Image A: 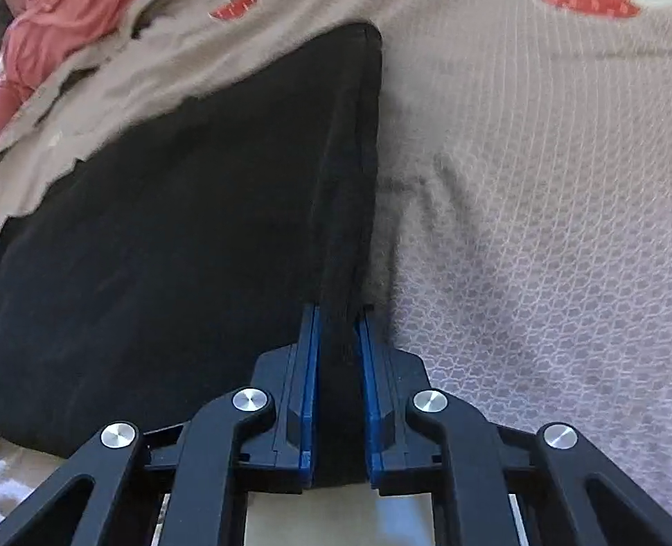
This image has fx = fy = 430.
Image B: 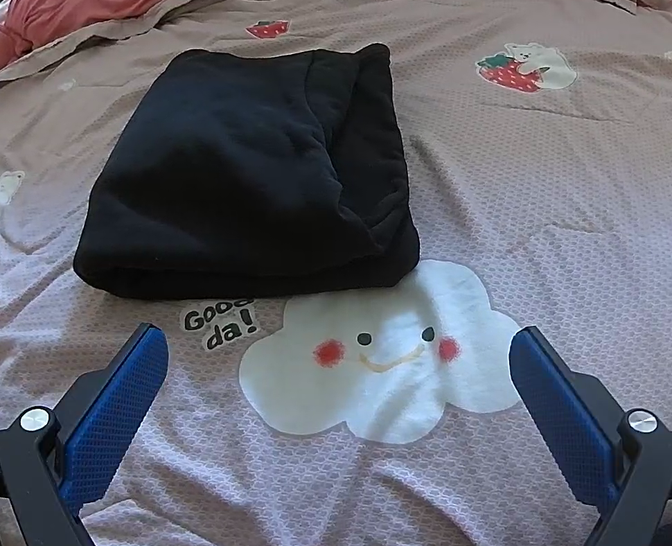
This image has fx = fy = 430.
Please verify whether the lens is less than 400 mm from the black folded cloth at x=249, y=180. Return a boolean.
true
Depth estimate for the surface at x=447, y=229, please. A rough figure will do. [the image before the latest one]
The camera is 154 mm from the surface at x=447, y=229.
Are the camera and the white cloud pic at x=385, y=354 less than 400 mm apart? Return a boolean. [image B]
true
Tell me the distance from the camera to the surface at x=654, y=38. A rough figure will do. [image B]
It's roughly 352 mm from the lens.
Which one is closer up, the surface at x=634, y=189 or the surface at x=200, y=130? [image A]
It looks like the surface at x=634, y=189 is nearer.
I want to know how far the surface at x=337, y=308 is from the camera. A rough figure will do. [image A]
126 mm from the camera.
